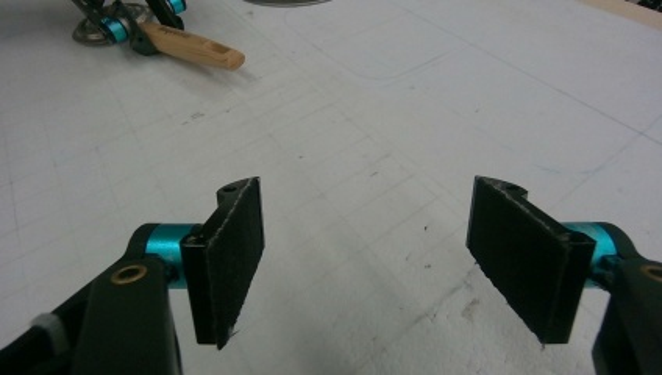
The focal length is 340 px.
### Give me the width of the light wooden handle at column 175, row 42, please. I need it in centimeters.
About 1.9 cm across.

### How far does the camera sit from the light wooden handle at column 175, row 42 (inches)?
9.8 in from the camera.

